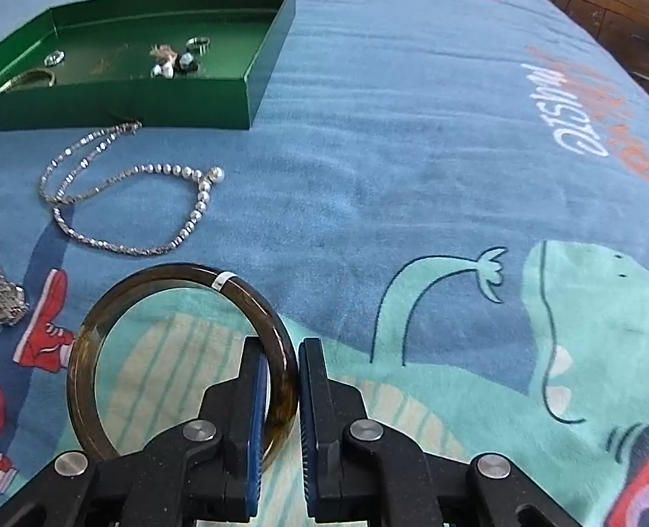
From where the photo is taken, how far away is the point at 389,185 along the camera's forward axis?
21.0 centimetres

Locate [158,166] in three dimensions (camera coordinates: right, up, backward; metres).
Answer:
(-0.088, 0.052, -0.205)

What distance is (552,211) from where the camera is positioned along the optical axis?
0.654ft

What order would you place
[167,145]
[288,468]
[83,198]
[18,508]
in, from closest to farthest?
[18,508] → [288,468] → [83,198] → [167,145]

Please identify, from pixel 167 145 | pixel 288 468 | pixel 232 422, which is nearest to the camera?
pixel 232 422

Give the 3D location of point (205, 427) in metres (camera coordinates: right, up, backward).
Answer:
(-0.023, -0.033, -0.077)

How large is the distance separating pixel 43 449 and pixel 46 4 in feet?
2.279

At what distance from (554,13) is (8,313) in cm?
77.2

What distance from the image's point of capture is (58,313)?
0.510 feet

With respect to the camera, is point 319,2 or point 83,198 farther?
point 319,2

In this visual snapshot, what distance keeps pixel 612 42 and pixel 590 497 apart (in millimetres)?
1745

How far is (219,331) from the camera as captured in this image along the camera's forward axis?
15.6 centimetres

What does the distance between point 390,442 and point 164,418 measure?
0.096 metres

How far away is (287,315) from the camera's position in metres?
0.161

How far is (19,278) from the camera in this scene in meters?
0.162

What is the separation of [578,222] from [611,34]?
1599mm

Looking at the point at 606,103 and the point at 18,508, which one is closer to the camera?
the point at 18,508

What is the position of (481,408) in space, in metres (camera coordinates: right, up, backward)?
(0.059, -0.054, -0.142)

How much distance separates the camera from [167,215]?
188mm

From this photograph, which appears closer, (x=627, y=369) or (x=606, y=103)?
(x=627, y=369)

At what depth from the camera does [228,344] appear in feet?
0.503

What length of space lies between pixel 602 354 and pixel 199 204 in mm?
200

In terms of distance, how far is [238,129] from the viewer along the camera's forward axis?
0.751 ft
